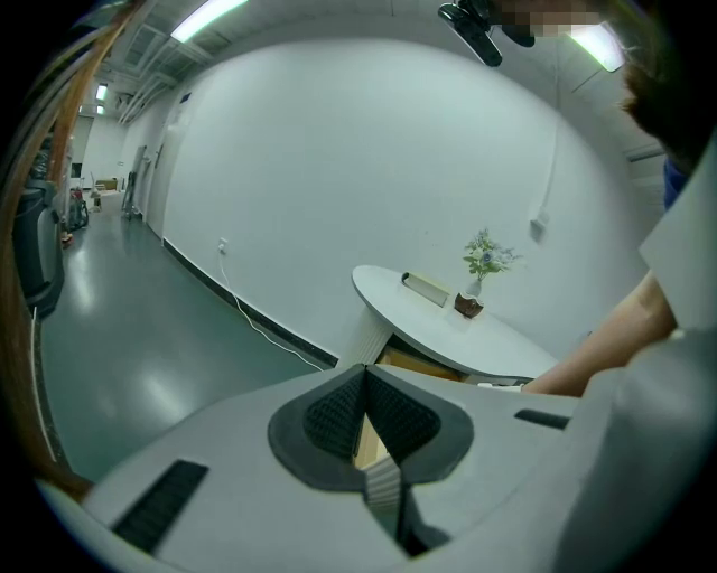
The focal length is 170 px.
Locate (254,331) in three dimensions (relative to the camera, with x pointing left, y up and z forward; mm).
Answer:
(711, -323, 1013)

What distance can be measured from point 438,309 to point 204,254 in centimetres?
163.7

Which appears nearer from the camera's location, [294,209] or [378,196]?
[378,196]

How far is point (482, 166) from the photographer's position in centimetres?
60.9

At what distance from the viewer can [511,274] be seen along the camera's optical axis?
690 millimetres

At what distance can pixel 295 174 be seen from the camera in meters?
0.793

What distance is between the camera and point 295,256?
0.905 m

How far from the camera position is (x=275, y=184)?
32.59 inches

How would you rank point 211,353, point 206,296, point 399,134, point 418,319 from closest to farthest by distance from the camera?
point 418,319 < point 399,134 < point 211,353 < point 206,296

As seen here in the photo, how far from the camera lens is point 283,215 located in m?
0.861

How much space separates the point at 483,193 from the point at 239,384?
1.526 m

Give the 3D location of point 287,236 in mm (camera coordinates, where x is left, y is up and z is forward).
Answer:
(409, 268, 887)

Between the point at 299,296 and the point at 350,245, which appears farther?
the point at 299,296

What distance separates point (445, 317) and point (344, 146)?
89.7 cm

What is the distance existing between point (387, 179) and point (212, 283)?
1.454m

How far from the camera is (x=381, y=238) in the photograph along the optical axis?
79.3cm

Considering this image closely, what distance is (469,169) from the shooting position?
62.8cm

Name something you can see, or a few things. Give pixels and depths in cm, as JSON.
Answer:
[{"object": "plain white wall", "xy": [335, 167], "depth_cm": 74.9}, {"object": "dark skirting strip", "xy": [222, 290], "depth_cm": 108.9}]
